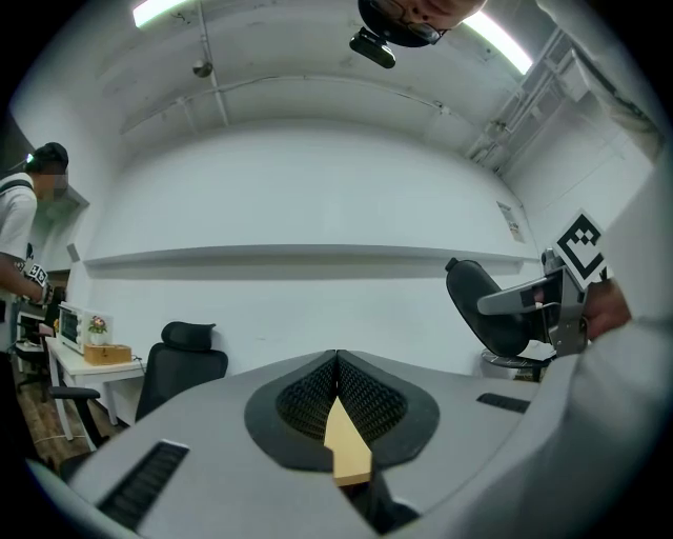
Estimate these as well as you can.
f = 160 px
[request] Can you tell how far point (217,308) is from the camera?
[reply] ~847 mm.
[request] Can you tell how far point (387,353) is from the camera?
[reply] ~891 mm.
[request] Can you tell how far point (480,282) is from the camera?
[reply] ~189 mm.
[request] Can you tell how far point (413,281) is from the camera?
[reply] ~1053 mm.
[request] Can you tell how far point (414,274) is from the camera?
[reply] ~1071 mm.
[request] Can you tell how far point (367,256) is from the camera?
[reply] ~1063 mm.
